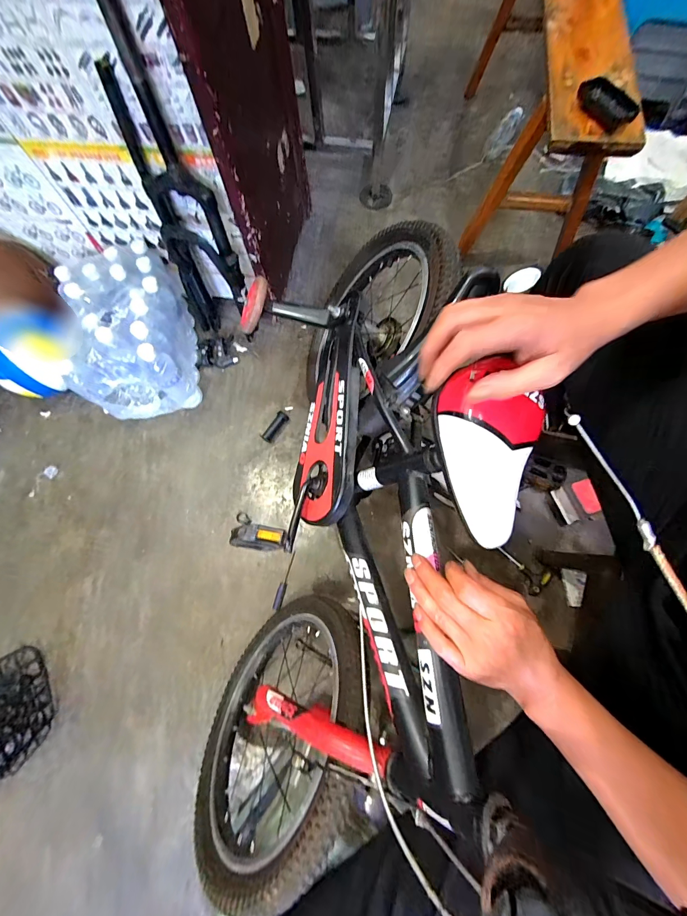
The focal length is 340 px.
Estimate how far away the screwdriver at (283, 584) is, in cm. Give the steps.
Edge pixels: (293, 550), (275, 611)
Real size parallel to the image plane: about 14.4 cm
Size in the image = sqrt((293 - 275)^2 + (611 - 550)^2) = 64 px
Distance from the camera = focal length * real size / size in the image = 340 * 14.4 / 64 = 76.5 cm
